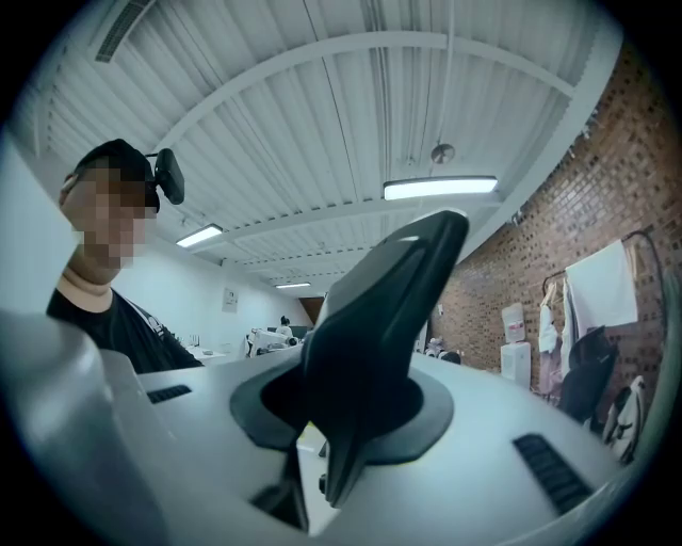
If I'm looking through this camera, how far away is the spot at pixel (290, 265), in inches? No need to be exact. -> Approximately 155in
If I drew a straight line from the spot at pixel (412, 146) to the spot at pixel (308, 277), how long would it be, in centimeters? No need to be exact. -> Approximately 468cm
